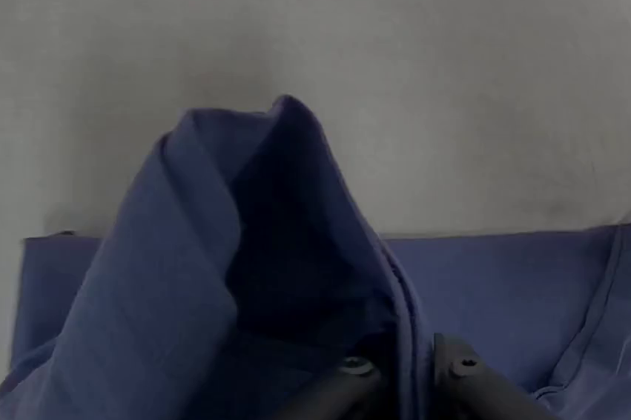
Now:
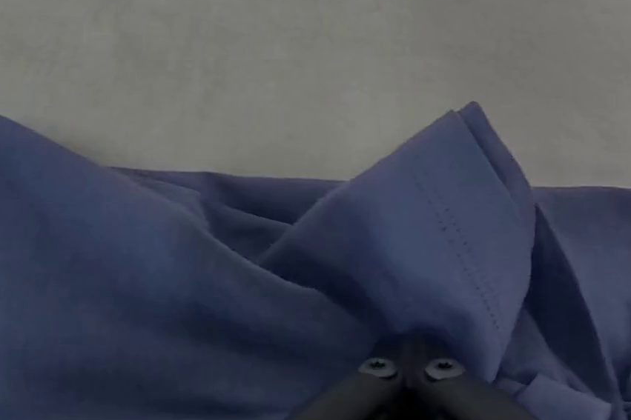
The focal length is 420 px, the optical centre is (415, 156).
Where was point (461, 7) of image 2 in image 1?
[474, 48]
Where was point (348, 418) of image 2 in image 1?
on the gripper
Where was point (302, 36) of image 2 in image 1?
[348, 93]
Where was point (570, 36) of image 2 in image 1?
[558, 75]
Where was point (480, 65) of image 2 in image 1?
[484, 116]
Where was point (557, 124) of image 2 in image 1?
[534, 170]
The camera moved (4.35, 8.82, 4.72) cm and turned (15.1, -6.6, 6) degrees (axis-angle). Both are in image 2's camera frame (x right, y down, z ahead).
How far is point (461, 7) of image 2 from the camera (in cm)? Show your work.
In image 1: (474, 48)
Lens distortion: too large to triangulate
Depth by eye ≈ 25.0 cm
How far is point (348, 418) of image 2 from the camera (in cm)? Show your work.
In image 1: it moves with the camera, so can't triangulate
Depth by eye ≈ 7.0 cm
